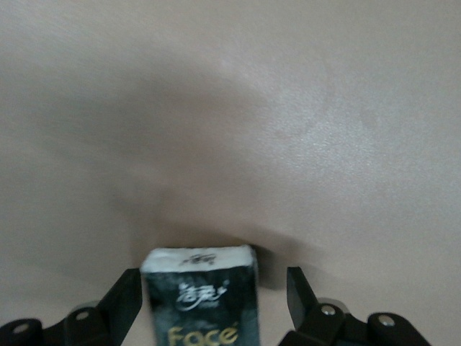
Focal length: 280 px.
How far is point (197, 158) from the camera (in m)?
0.14
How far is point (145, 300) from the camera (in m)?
0.15
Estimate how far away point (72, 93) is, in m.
0.13
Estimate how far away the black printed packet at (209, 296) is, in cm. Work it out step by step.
Actual size ≈ 5.0 cm
Edge pixels: (149, 299), (257, 294)
Size in pixels = √((257 - 149)² + (299 - 294)²) = 108 px
Distance = focal length × actual size / size in pixels = 280 × 5.0 / 108 = 13.0 cm
